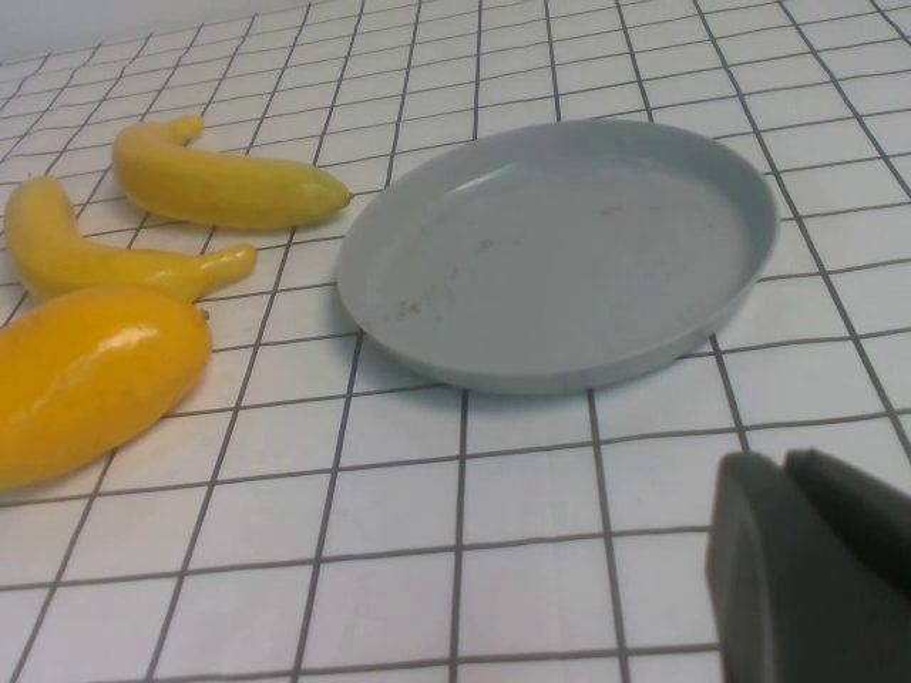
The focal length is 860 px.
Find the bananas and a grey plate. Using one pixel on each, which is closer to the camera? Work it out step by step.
Bananas: at (215, 178), depth ≈ 44.8 cm
Grey plate: at (570, 255), depth ≈ 38.7 cm
Depths: 38.7 < 44.8
Closer to the camera: grey plate
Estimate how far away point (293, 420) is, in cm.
34.7
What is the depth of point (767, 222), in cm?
35.5
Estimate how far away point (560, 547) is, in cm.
27.7
